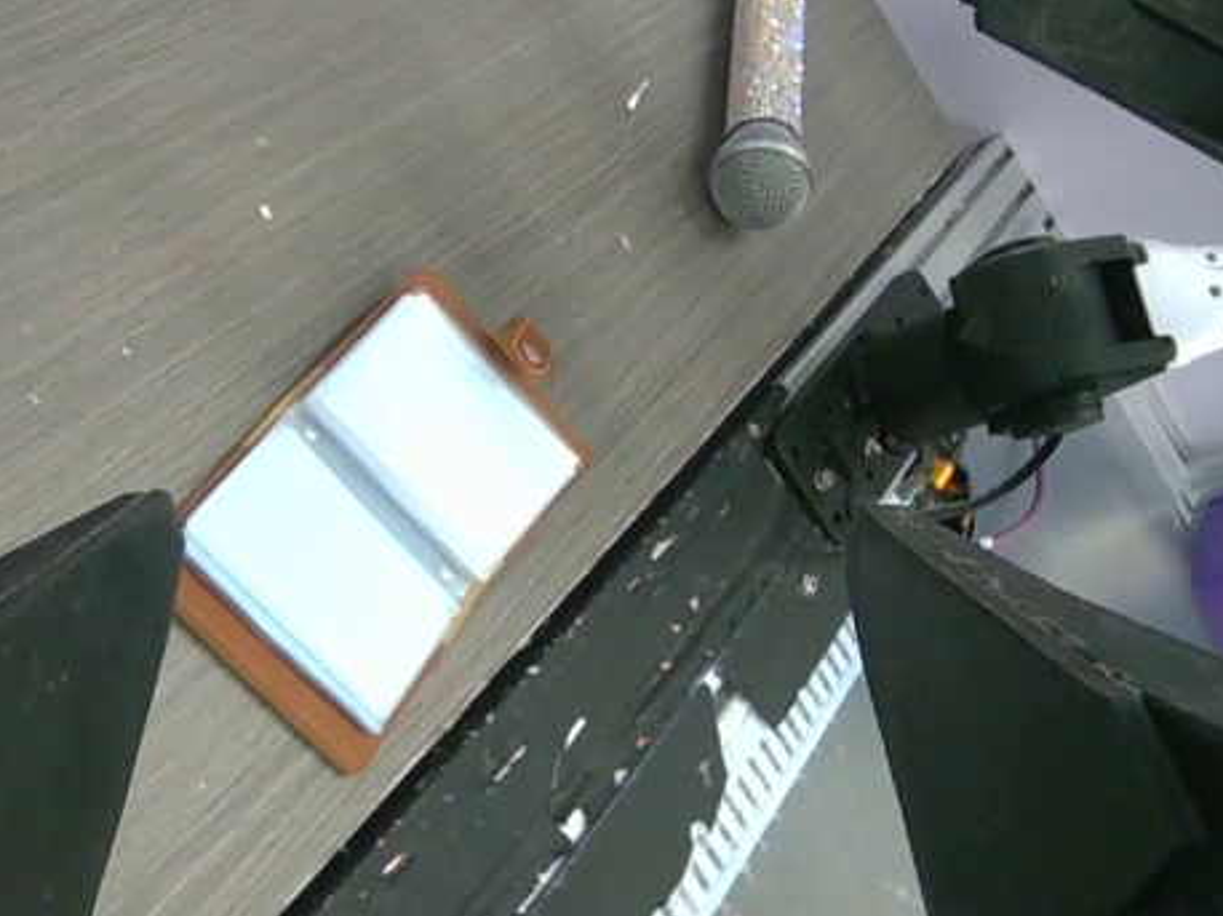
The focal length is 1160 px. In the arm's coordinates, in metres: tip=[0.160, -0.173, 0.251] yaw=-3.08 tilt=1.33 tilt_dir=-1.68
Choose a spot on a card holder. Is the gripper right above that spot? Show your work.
Card holder: at (407, 466)
Going straight down, the gripper lands at: (12, 698)
Error right in the picture ~ 0.118 m
Error up in the picture ~ 0.089 m
Picture right, in the arm's axes = (cos(yaw), sin(yaw)) = (cos(-3.08), sin(-3.08)) = (-0.998, -0.062)
Picture up, in the arm's axes = (-sin(yaw), cos(yaw)) = (0.062, -0.998)
Move = error right * picture right + error up * picture up = 0.118 * (-0.998, -0.062) + 0.089 * (0.062, -0.998) = (-0.112, -0.096) m
New position = tip + move = (0.160, -0.173) + (-0.112, -0.096) = (0.048, -0.269) m
Distance to move = sqrt((-0.112)**2 + (-0.096)**2) = 0.148 m
Lined up (within 0.02 m)? 0.148 >= 0.02, so no
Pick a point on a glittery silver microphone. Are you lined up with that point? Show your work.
Glittery silver microphone: at (759, 172)
Going straight down, the gripper lands at: (12, 698)
Error right in the picture ~ 0.294 m
Error up in the picture ~ 0.267 m
Picture right, in the arm's axes = (cos(yaw), sin(yaw)) = (cos(-3.08), sin(-3.08)) = (-0.998, -0.062)
Picture up, in the arm's axes = (-sin(yaw), cos(yaw)) = (0.062, -0.998)
Move = error right * picture right + error up * picture up = 0.294 * (-0.998, -0.062) + 0.267 * (0.062, -0.998) = (-0.277, -0.285) m
New position = tip + move = (0.160, -0.173) + (-0.277, -0.285) = (-0.117, -0.458) m
Distance to move = sqrt((-0.277)**2 + (-0.285)**2) = 0.397 m
Lined up (within 0.02 m)? 0.397 >= 0.02, so no
